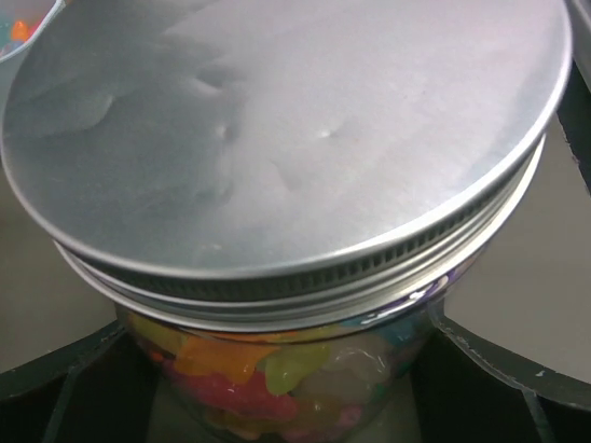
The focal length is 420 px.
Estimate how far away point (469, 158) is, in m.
0.048
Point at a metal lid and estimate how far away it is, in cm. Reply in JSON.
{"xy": [201, 146], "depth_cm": 5.4}
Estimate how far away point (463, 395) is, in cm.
9.5
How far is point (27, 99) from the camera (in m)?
0.063
